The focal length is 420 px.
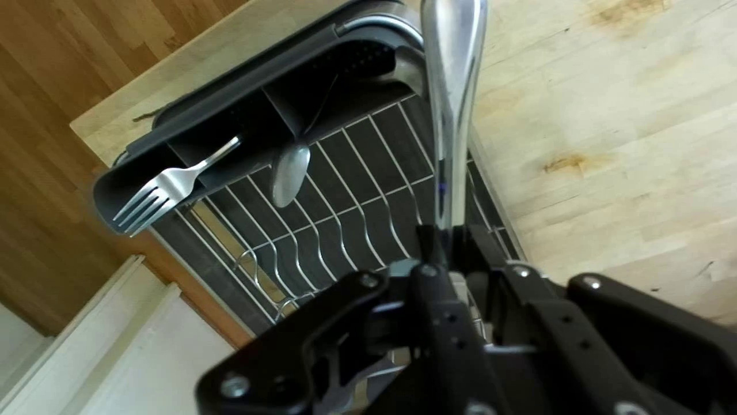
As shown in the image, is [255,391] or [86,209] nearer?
[255,391]

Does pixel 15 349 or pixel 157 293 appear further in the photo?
pixel 15 349

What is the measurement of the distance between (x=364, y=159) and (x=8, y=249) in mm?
2330

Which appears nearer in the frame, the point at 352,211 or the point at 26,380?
the point at 352,211

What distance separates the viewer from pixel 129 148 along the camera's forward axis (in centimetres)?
36.4

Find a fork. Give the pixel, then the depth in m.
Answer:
[167,187], 0.336 m

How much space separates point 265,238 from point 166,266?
5.410ft

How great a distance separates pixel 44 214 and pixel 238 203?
6.192 feet

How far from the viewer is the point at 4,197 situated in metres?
1.836

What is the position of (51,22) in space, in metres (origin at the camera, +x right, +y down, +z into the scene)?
(-1.067, -0.620, 1.409)

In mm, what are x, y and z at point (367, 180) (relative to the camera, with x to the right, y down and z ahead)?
(-5, -30, 443)

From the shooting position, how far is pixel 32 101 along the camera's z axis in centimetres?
157.6

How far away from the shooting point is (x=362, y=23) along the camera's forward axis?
291 mm

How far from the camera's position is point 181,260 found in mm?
440

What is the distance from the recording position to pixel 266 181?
0.457 metres

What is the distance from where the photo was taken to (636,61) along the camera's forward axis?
39.9 centimetres

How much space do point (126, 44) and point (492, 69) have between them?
4.704 feet

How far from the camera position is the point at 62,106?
157.3 centimetres

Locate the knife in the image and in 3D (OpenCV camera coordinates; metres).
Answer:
(454, 63), at (0.029, -0.051, 0.148)
